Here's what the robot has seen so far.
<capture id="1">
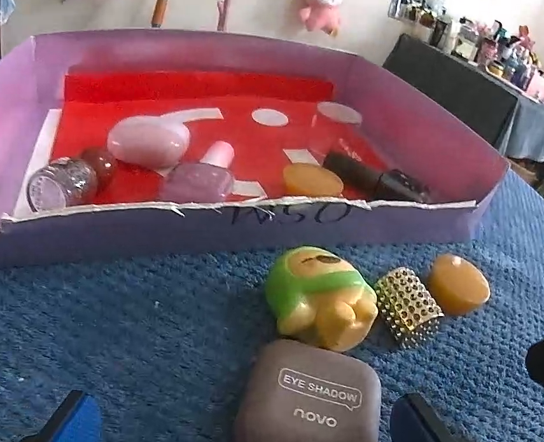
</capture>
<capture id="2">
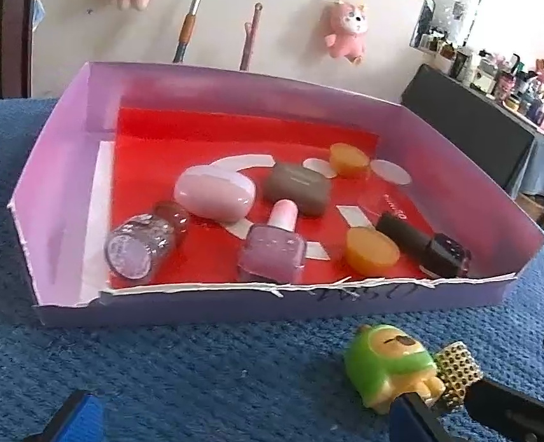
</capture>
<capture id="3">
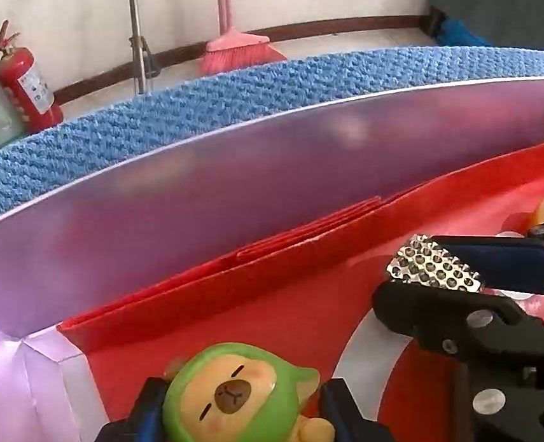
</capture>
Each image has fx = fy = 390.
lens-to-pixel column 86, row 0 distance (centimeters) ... 91.9
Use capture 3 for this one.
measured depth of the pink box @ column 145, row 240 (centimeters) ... 10.6
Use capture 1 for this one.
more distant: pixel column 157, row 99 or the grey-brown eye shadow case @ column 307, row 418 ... pixel column 157, row 99
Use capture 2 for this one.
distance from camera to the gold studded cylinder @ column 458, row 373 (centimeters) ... 17.4
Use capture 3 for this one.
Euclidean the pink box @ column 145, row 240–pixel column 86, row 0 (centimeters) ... 115.5
